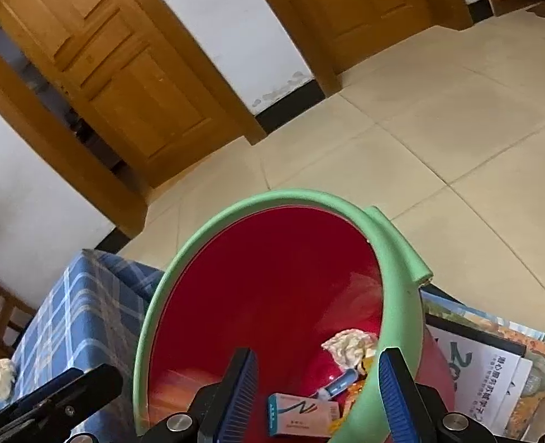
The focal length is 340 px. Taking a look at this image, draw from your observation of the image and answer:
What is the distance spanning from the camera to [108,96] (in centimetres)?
177.4

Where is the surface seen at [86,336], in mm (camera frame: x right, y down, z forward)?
(-185, 103, 287)

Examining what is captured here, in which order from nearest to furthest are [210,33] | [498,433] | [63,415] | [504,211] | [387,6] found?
[63,415] < [498,433] < [504,211] < [210,33] < [387,6]

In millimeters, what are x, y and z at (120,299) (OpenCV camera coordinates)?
(-216, 102, 442)

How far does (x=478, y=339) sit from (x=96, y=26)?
2054mm

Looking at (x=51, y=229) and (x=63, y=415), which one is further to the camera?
(x=51, y=229)

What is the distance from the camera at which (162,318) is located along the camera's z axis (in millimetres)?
300

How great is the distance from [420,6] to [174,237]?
6.168 feet

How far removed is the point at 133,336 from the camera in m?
0.394

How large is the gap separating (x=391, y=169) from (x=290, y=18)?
36.58 inches

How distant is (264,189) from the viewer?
1.392 meters

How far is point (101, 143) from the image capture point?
2.137 m

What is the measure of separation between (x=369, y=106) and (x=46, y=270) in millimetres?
2122

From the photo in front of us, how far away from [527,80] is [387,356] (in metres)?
1.387

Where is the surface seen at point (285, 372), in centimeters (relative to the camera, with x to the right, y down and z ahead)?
(1.2, 18.4, 39.2)

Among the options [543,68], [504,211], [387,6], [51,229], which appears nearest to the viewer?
[504,211]

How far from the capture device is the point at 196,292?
0.319 meters

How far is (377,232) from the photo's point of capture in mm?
191

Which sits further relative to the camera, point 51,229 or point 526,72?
point 51,229

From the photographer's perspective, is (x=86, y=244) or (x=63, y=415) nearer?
(x=63, y=415)

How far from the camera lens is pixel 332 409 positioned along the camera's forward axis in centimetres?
35.6

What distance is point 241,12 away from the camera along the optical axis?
4.472 ft

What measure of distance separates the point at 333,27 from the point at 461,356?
5.921ft
